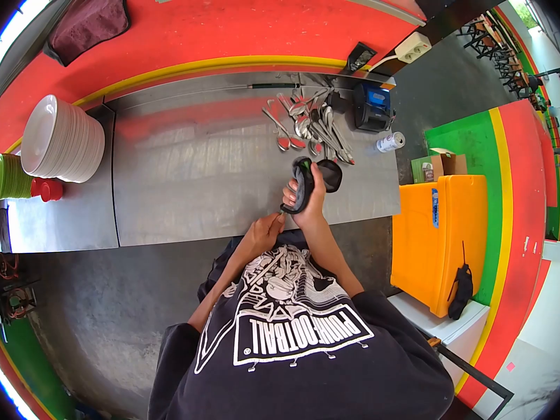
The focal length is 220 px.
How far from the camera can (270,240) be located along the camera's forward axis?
1.376 feet

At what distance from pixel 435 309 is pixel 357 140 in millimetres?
1222

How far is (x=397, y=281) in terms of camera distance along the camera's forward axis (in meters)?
1.56

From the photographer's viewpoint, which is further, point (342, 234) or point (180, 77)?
point (342, 234)

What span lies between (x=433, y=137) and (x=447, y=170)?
477 mm

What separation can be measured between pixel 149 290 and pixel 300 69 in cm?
177.3

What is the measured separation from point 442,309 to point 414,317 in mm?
239

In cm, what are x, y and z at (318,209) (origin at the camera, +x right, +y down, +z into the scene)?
(7.8, 0.0, 42.6)

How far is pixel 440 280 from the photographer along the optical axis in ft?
3.37

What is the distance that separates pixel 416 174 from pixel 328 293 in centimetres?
174.0

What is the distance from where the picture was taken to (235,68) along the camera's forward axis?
1.723 feet

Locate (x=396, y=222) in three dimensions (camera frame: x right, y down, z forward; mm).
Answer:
(944, 101, 1561)

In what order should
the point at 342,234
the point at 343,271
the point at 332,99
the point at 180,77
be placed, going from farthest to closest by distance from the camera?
the point at 342,234 > the point at 332,99 > the point at 180,77 > the point at 343,271

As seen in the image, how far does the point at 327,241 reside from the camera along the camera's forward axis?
419 millimetres

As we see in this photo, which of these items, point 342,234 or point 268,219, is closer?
point 268,219

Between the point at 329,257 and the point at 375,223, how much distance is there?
1.30 m

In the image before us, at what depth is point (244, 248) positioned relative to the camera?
1.309 ft

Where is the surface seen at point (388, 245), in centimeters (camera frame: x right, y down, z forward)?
(90.2, 29.3, 161.2)

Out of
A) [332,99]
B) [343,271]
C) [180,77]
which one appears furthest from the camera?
[332,99]

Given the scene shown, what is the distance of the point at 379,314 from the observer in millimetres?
327

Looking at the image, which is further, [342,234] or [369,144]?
[342,234]

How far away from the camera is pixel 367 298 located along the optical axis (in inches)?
14.60

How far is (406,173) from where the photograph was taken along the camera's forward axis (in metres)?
1.64
